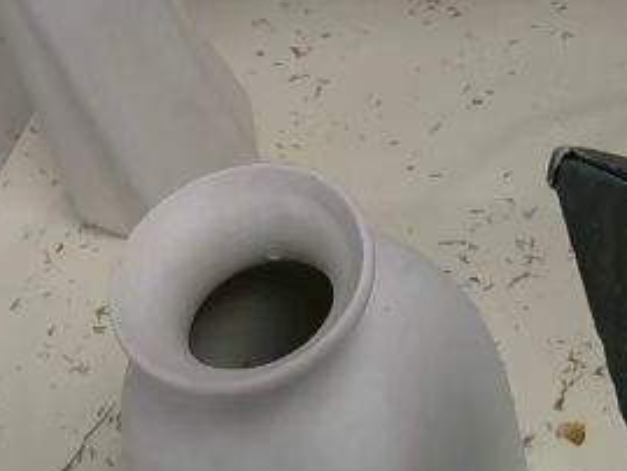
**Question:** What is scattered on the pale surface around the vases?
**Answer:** Small bits of dry debris

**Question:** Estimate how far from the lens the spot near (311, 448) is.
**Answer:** 6.3 inches

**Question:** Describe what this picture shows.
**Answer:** A rounded white vase with an open mouth stands in front of another pale, angular object on a cream surface littered with small dry bits, with part of a dark object at the right edge.

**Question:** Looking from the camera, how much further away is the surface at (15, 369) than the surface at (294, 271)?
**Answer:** 5.7 inches

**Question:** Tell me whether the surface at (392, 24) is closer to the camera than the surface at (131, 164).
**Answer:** No

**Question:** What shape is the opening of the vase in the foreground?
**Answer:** The opening is round, with a wide flared rim.

